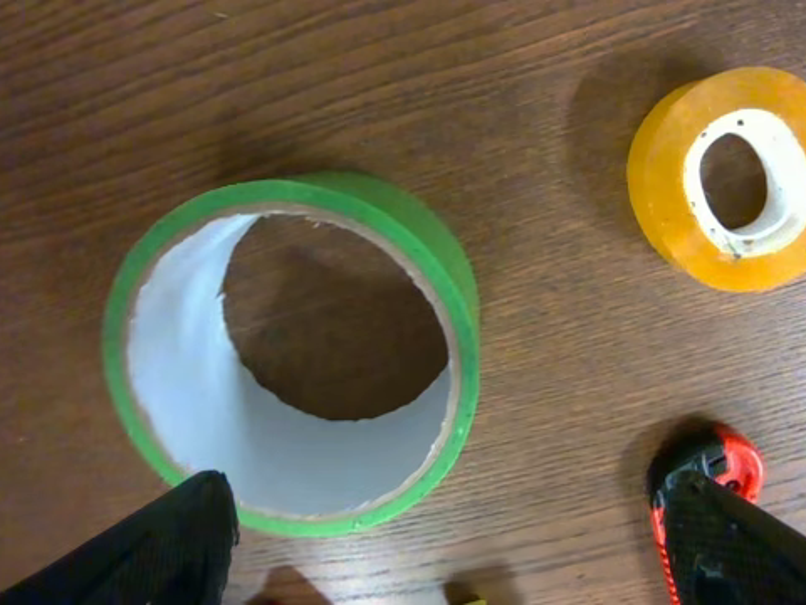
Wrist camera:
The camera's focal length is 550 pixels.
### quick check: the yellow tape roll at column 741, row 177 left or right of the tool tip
right

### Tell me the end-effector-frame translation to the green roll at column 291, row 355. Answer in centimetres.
left 5.4, down 2.2 and forward 8.3

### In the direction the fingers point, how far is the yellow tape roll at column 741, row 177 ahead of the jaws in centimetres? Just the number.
8.7

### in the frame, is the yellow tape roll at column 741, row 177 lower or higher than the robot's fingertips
higher

